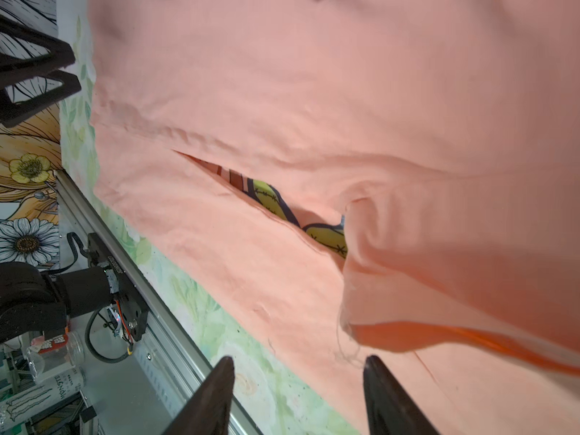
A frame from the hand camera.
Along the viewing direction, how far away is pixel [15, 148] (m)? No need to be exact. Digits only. 0.49
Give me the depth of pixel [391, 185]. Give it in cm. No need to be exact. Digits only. 13
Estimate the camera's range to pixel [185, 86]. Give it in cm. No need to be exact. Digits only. 23
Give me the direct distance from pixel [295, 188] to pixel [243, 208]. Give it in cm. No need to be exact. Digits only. 5
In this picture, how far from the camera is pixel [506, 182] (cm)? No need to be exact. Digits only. 11
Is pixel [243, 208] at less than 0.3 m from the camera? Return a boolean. True
